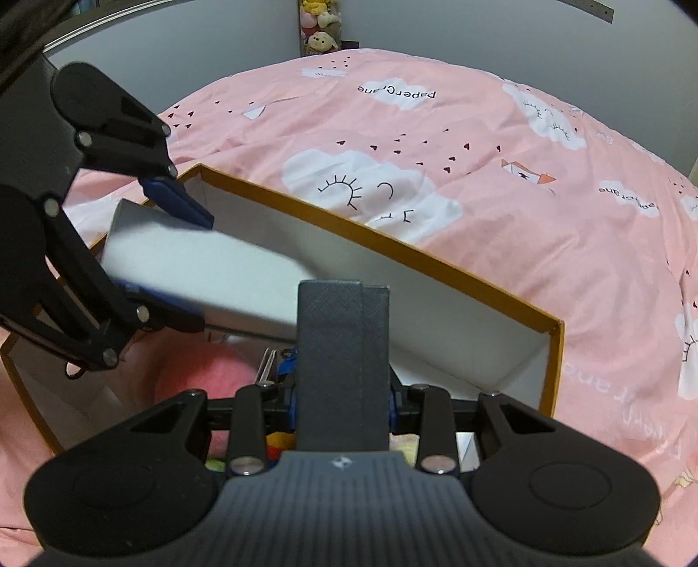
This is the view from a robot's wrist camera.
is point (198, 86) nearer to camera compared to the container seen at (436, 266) No.
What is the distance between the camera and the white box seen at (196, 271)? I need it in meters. 0.168 m.
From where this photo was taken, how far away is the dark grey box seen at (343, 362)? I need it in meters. 0.099 m.
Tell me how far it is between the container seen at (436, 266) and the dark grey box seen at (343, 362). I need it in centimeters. 11.8 cm.
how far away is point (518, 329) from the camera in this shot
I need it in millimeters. 191 mm.
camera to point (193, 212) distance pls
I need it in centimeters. 17.7 cm.
